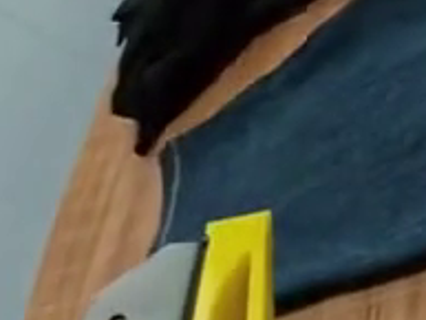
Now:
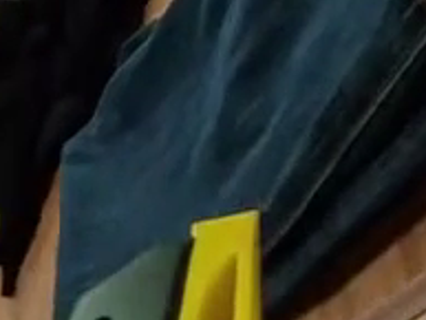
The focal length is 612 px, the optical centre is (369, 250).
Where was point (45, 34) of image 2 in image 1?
out of view
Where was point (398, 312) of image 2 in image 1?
out of view
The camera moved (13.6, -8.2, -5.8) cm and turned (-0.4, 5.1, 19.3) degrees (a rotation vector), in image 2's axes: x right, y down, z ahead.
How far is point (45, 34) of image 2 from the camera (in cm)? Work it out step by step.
Match in image 1: out of view, so can't triangulate
Depth ≈ 61.6 cm
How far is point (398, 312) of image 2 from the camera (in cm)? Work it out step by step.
Match in image 1: out of view, so can't triangulate
Depth ≈ 25.4 cm
